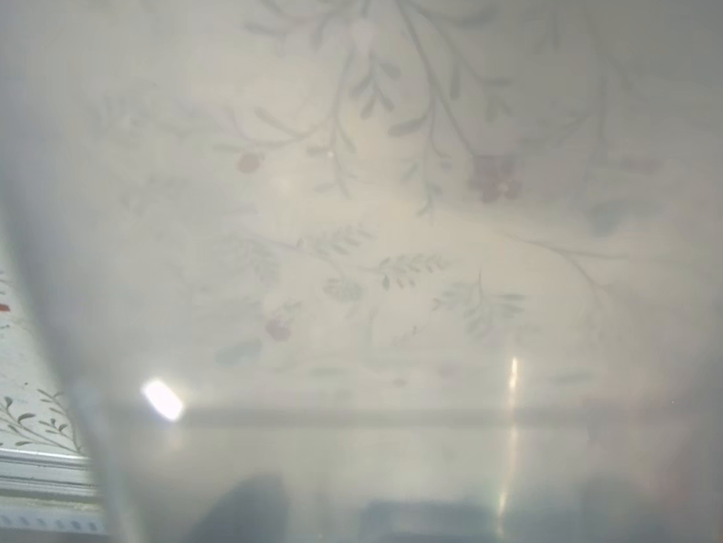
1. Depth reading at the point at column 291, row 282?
Estimated at 18.1 centimetres.
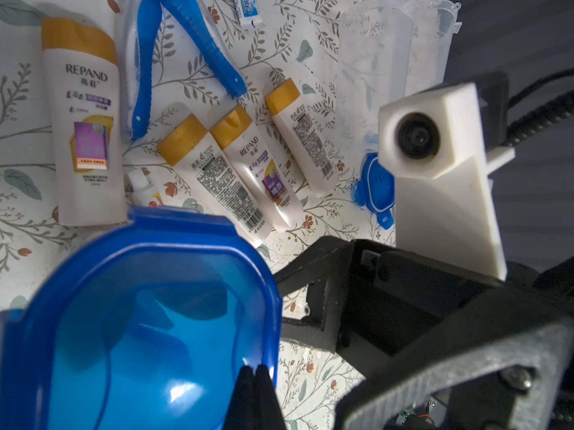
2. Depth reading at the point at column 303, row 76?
Estimated at 31.9 centimetres.
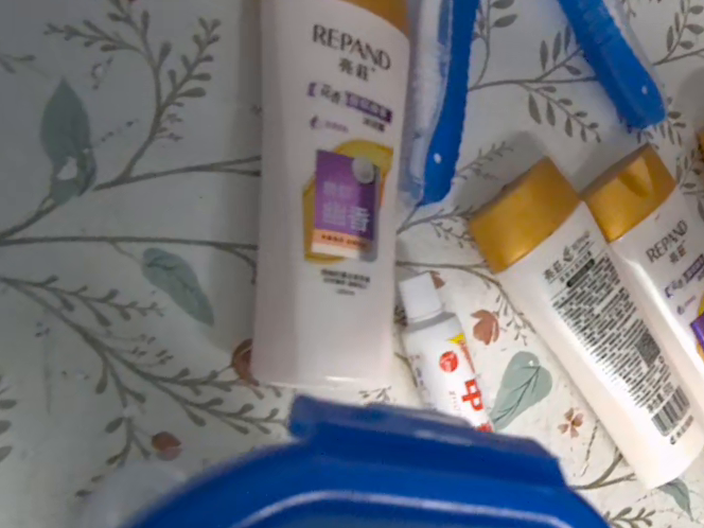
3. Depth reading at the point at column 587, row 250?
Estimated at 24.0 centimetres.
